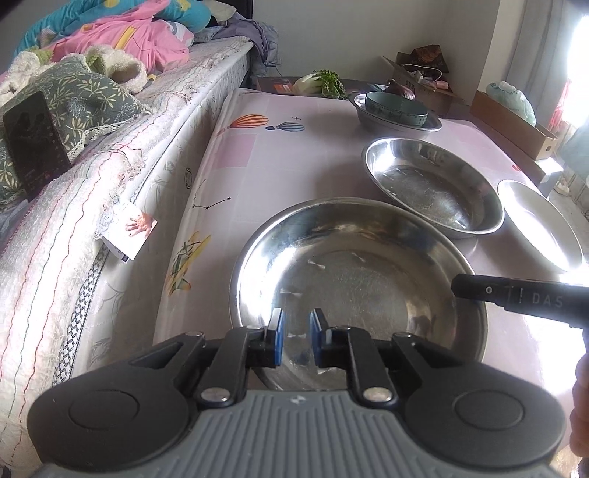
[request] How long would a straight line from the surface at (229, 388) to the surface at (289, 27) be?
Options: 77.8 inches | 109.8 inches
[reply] 77.8 inches
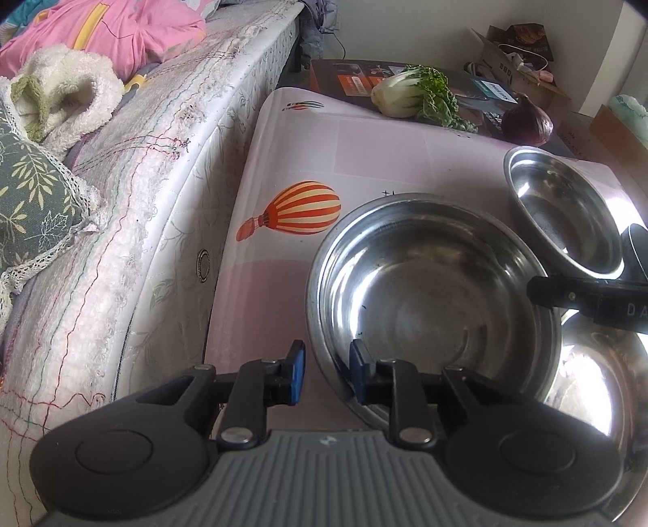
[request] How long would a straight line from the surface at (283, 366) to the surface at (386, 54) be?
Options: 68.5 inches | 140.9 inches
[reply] 68.5 inches
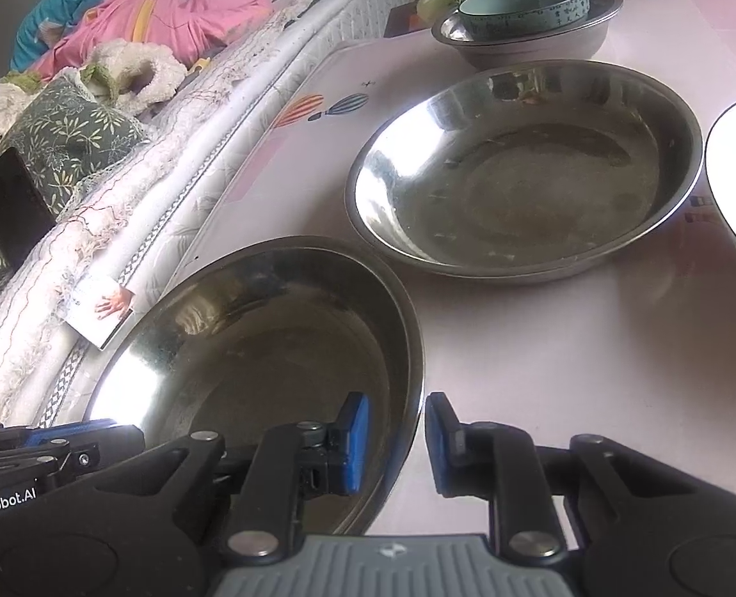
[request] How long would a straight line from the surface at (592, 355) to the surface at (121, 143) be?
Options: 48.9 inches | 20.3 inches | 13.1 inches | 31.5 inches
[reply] 20.3 inches
